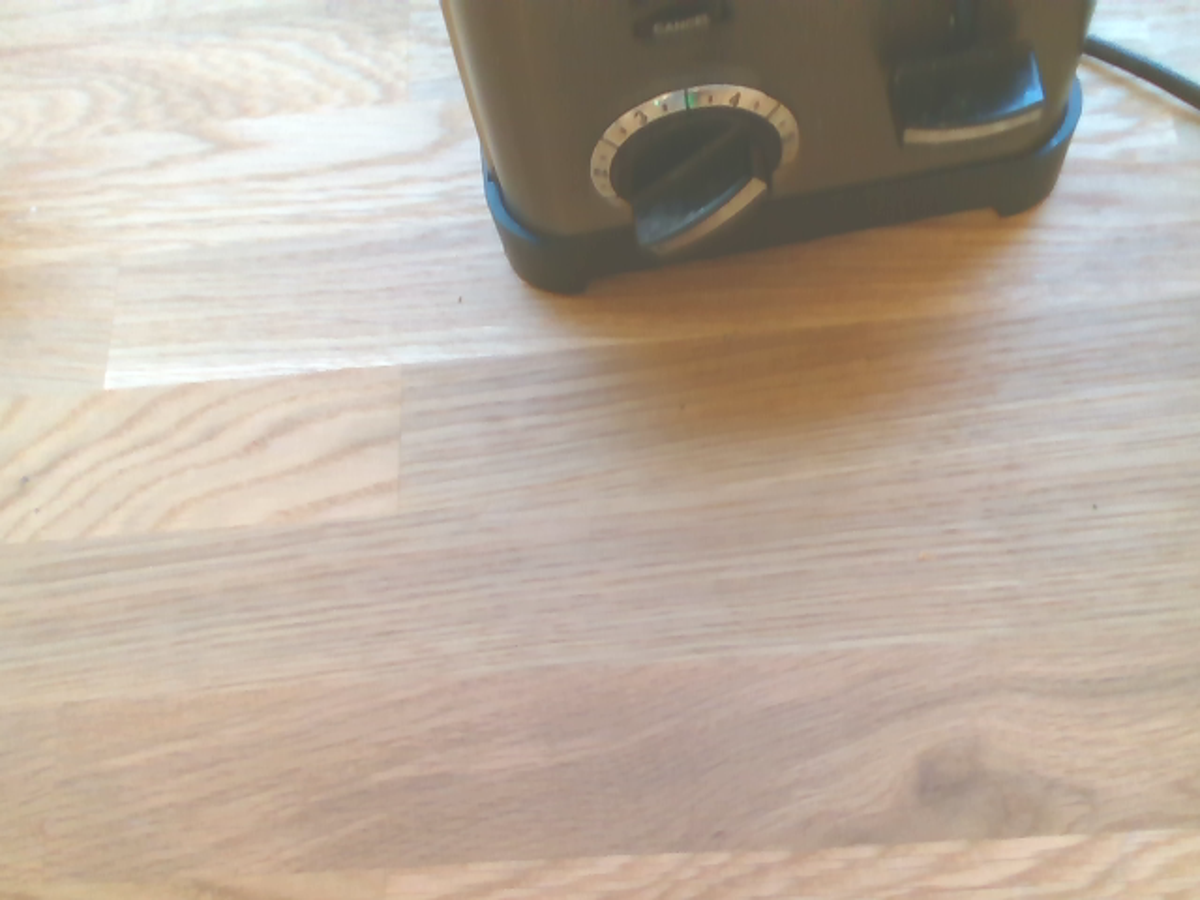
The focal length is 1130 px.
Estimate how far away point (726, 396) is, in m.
0.341
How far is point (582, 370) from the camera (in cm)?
35.1
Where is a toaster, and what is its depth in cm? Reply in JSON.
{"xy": [657, 132], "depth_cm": 29.3}
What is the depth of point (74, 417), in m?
0.364
